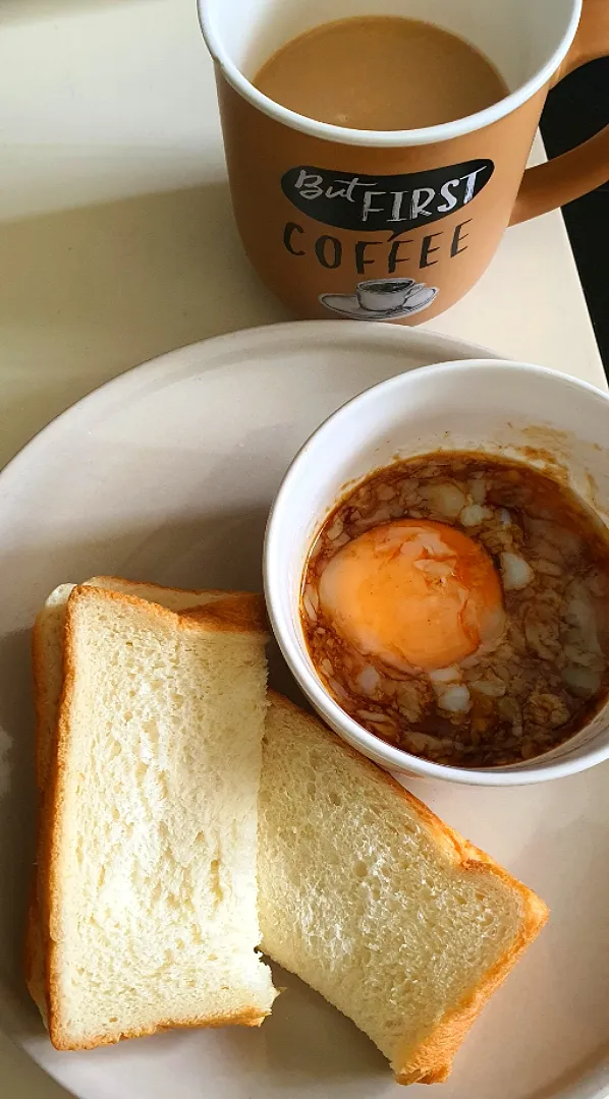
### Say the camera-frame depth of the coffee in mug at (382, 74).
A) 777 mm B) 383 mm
B)

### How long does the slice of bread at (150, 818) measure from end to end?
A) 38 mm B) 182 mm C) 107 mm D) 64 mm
C)

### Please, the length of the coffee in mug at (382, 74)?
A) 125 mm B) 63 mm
B)

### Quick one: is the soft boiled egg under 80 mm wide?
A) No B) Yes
B)

